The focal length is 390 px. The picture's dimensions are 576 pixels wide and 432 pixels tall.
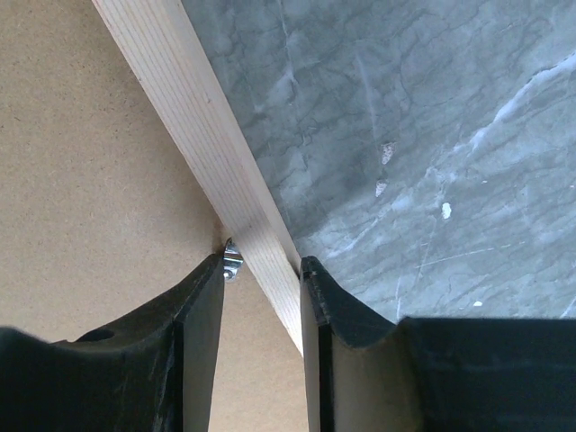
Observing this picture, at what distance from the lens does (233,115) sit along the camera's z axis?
0.415 feet

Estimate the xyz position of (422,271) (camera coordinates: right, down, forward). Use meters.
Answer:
(0.061, 0.025, 0.179)

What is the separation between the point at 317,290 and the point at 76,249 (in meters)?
0.102

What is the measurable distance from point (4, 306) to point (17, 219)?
0.166ft

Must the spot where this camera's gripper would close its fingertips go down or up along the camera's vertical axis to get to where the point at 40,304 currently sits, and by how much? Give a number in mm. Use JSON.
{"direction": "down", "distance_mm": 21}

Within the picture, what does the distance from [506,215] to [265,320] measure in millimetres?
113

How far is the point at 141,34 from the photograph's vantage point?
10.6 cm

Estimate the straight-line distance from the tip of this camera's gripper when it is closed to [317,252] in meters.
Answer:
0.028

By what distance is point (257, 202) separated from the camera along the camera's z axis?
0.140 meters

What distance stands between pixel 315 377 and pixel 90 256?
5.85 inches

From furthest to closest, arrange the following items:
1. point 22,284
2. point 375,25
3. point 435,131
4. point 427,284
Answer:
point 427,284 → point 22,284 → point 435,131 → point 375,25

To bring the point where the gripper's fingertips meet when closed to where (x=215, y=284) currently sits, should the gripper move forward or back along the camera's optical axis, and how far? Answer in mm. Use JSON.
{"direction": "back", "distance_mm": 20}

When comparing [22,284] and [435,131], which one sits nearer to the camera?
[435,131]

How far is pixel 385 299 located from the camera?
0.189 metres

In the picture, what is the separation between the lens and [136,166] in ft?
0.439

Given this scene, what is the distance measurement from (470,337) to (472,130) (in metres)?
0.123

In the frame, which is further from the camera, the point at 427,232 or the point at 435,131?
the point at 427,232

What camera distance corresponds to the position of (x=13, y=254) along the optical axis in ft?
0.495

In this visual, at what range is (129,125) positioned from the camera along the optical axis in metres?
0.125

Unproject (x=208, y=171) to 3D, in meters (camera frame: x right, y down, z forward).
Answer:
(-0.027, -0.015, 0.132)

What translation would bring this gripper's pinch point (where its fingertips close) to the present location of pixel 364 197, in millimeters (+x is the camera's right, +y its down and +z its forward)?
(39, -25, 3)

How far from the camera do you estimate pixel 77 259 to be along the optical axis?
155 millimetres

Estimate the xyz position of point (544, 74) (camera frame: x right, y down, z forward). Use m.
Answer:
(0.084, -0.046, 0.128)

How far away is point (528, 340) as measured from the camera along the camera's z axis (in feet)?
0.112

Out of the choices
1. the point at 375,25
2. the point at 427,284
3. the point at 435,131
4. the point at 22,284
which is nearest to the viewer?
the point at 375,25

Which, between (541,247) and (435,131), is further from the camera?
(541,247)

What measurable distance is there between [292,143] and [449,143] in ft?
0.185
